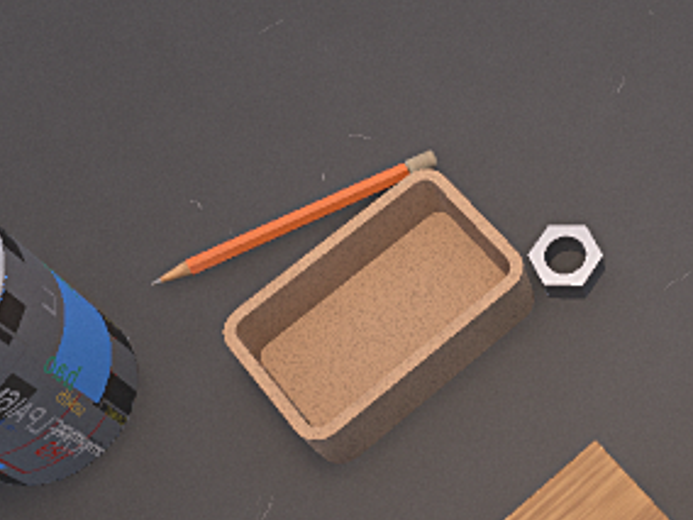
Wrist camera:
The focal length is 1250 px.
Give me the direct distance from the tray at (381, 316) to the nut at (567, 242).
8.0 centimeters.
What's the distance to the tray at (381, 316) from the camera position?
50.5 centimeters.
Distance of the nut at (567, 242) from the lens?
49.1 centimeters.
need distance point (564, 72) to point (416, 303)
12.4 centimeters.
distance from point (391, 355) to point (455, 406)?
3.3 centimeters.
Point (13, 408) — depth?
45.8 centimeters.
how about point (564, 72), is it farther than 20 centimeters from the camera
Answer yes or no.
Yes.
